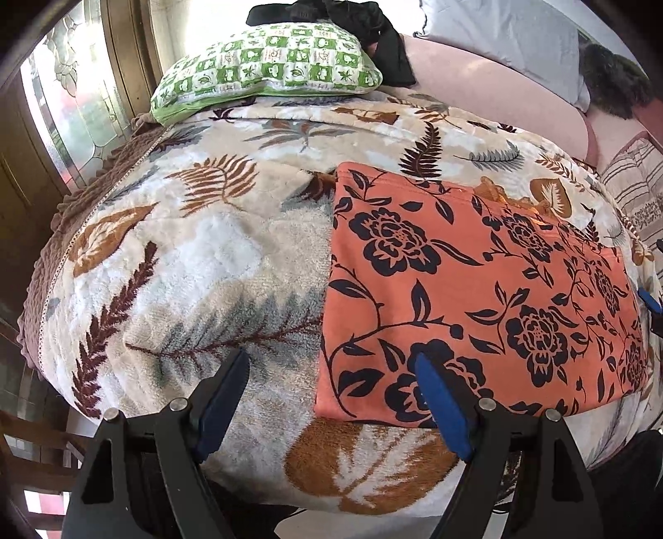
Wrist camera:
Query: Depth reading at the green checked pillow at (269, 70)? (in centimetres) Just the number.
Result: 34.6
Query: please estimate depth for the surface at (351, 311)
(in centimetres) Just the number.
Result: 16.4
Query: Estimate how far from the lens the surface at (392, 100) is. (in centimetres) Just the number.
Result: 45.8
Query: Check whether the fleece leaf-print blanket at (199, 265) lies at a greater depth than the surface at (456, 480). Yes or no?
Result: yes
